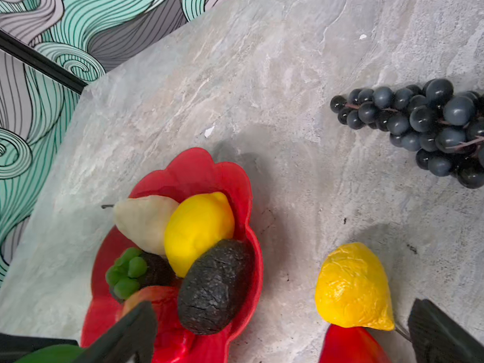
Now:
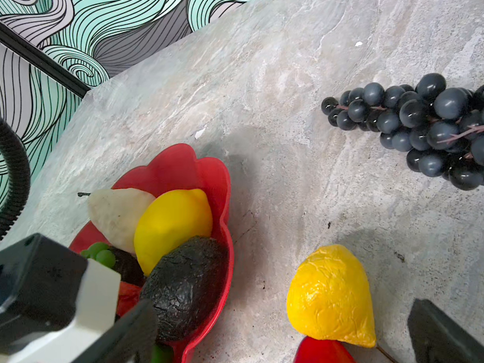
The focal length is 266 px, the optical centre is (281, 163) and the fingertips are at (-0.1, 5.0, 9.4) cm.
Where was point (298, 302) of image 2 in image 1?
[327, 298]
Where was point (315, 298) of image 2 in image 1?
[342, 294]
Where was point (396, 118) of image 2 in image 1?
[406, 122]
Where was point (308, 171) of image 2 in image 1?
[321, 169]
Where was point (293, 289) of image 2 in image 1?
[321, 286]
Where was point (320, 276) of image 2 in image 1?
[345, 275]
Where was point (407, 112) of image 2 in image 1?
[417, 118]
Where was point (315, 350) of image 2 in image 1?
[343, 336]
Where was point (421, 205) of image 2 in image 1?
[430, 200]
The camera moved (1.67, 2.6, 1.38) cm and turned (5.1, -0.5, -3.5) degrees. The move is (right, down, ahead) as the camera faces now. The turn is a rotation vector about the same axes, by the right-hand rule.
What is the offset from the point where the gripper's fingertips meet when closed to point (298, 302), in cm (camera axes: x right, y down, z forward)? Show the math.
Same point in image 1: (327, 298)
Lens distortion: small
With the camera's turn undone = (327, 298) rotated by (-5.1, 0.5, 3.5) degrees = (322, 332)
Disparity in y = 332 - 302 = 30 px
Pixels from centre = 332 - 163 = 169 px
Depth = (focal length * move down - pixels from centre * move ahead) / disparity = (266 * 2.6 - 169 * 1.38) / 30 = (691.6 - 233.22) / 30 = 458.38 / 30 = 15.3 cm
Right of the camera: about 1.0 cm
Down from the camera: about 7.5 cm
From the fingertips = (right, down, depth) - fingertips = (1.0, 7.5, 15.3) - (-0.1, 5.0, 9.4) = (1.1, 2.5, 5.9) cm
Is that point where the fingertips would close? no
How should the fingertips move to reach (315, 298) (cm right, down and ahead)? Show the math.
Same point in image 1: (342, 294)
Lens distortion: small
With the camera's turn undone = (342, 294) rotated by (-5.1, 0.5, 3.5) degrees = (338, 329)
Disparity in y = 329 - 298 = 31 px
Pixels from centre = 329 - 163 = 166 px
Depth = (focal length * move down - pixels from centre * move ahead) / disparity = (266 * 2.6 - 166 * 1.38) / 31 = (691.6 - 229.08) / 31 = 462.52 / 31 = 14.9 cm
Right of the camera: about 1.9 cm
Down from the camera: about 7.1 cm
From the fingertips = (right, down, depth) - fingertips = (1.9, 7.1, 14.9) - (-0.1, 5.0, 9.4) = (2.0, 2.1, 5.5) cm
Is that point where the fingertips would close? no
